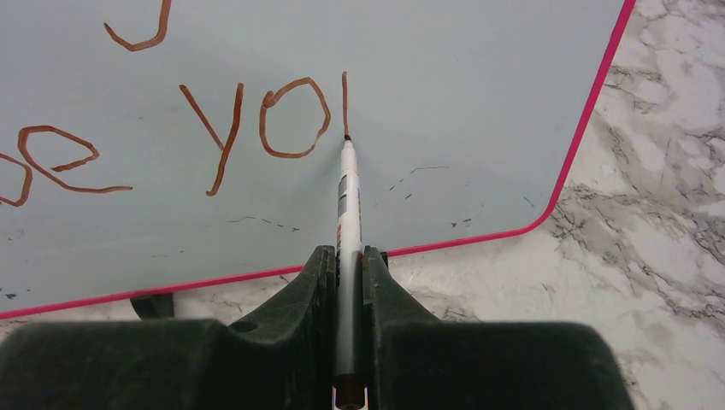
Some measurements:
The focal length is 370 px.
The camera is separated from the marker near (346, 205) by 15.8 centimeters.
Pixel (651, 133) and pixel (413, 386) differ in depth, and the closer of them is pixel (413, 386).
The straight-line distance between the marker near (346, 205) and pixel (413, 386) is 12.3 centimeters.
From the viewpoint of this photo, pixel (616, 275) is 33.3 centimeters away.
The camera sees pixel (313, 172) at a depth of 20.5 centimeters.
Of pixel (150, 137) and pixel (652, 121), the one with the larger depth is pixel (652, 121).
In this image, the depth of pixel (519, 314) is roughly 31.1 centimeters.
